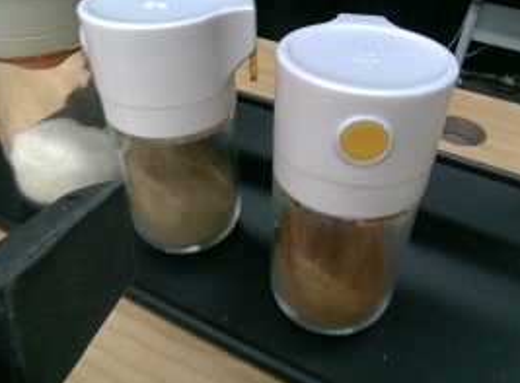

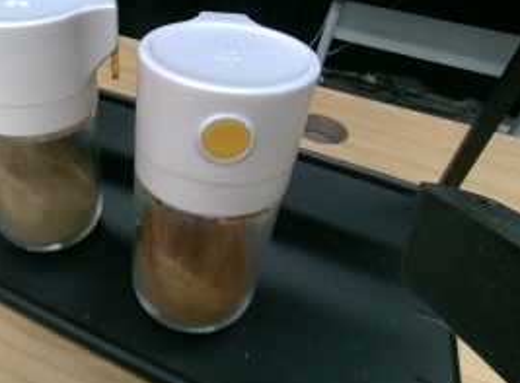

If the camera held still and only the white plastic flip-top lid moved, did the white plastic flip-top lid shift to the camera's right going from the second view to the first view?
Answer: yes
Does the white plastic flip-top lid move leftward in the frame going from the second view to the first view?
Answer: no
